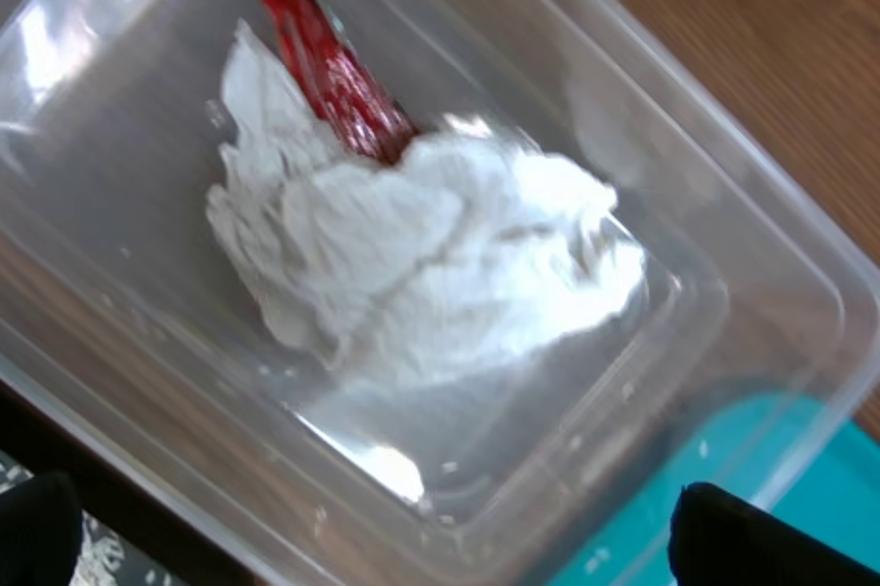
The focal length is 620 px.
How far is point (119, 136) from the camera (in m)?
0.262
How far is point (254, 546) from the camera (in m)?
0.290
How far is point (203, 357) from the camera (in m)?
0.276
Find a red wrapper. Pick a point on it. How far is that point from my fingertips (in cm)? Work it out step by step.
Where the fingertips would meet: pixel (371, 507), depth: about 9.5 cm
Red wrapper: pixel (352, 104), depth: about 22.6 cm
Ahead = object depth - fingertip depth = 22.6 - 9.5 = 13.1 cm
Right of the fingertips: about -0.8 cm
Down from the fingertips: about -10.0 cm
Distance = sqrt(ahead^2 + right^2 + down^2) = sqrt(13.1^2 + (-0.8)^2 + (-10.0)^2) = 16.5 cm
